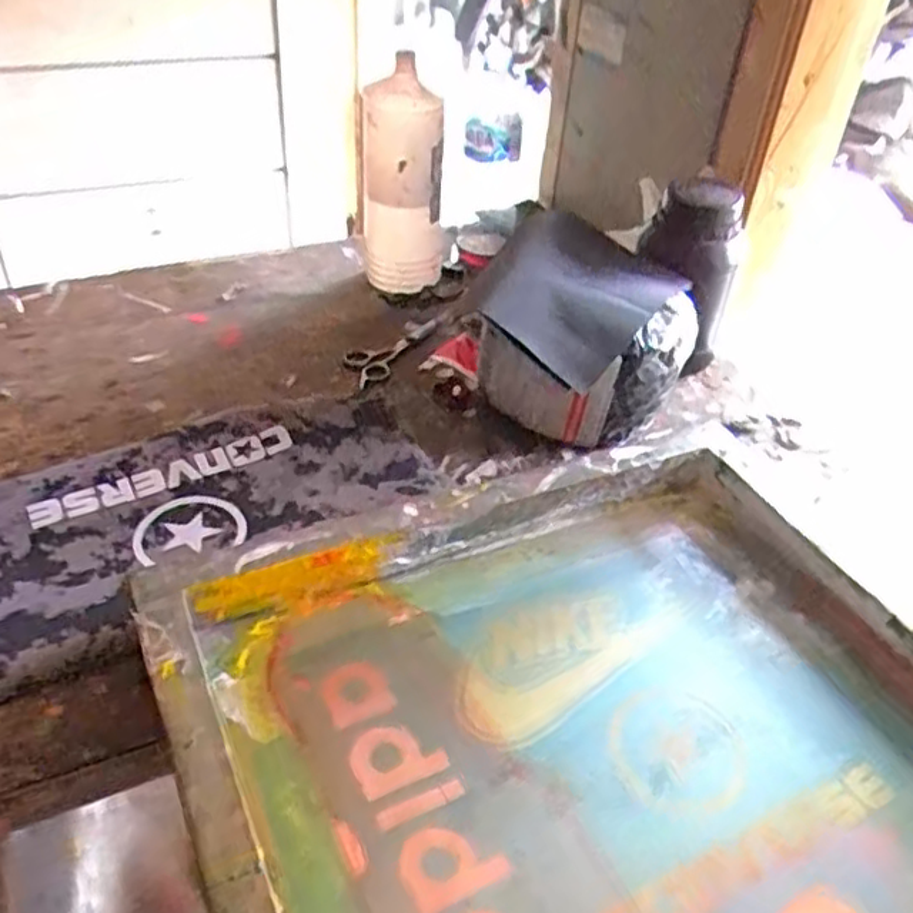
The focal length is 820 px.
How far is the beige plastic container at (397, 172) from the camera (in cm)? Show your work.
Opposite edges: (403, 50), (401, 295)
Actual size ≈ 25.5 cm
Size in the image = sqrt((403 - 401)^2 + (295 - 50)^2) = 245 px
Depth = focal length * actual size / size in the image = 820 * 25.5 / 245 = 85.3 cm
